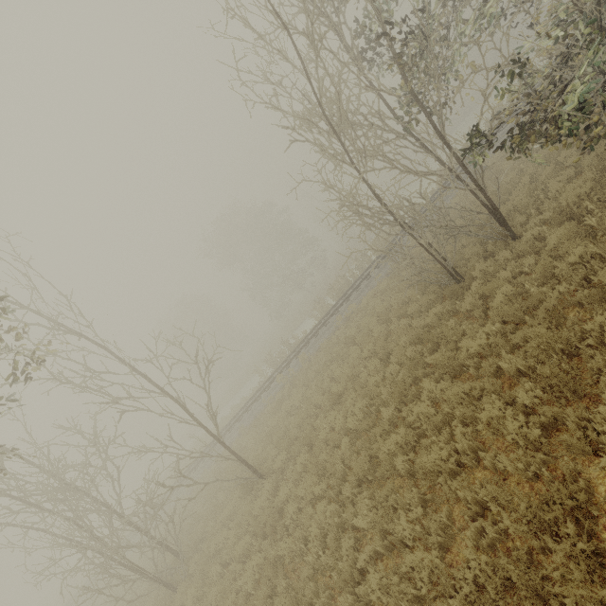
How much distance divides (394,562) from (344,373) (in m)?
6.44

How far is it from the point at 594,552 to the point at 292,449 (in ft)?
29.8

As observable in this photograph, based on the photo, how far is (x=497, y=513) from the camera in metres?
4.48

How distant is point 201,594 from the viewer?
29.6 ft

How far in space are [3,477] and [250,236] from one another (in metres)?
32.1

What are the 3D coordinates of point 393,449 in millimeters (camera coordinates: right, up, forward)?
(1917, -3101, 6422)

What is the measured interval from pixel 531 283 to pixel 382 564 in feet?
21.5

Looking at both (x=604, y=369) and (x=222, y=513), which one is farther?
(x=222, y=513)

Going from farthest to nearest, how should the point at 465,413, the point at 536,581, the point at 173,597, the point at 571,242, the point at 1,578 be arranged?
the point at 1,578 > the point at 173,597 > the point at 571,242 > the point at 465,413 > the point at 536,581

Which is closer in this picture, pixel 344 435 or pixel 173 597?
pixel 344 435

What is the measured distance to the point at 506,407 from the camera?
5312 mm

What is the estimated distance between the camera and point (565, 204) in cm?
727

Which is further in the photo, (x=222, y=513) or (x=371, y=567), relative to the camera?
(x=222, y=513)

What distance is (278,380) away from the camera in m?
18.7

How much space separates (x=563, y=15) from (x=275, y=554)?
1396 cm

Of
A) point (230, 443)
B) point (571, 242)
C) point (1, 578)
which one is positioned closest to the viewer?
point (571, 242)

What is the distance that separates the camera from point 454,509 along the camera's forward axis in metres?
5.04

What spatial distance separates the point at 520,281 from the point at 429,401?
3708 millimetres

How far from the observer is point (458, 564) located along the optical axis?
4.42m

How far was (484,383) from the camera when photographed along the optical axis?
5.79m
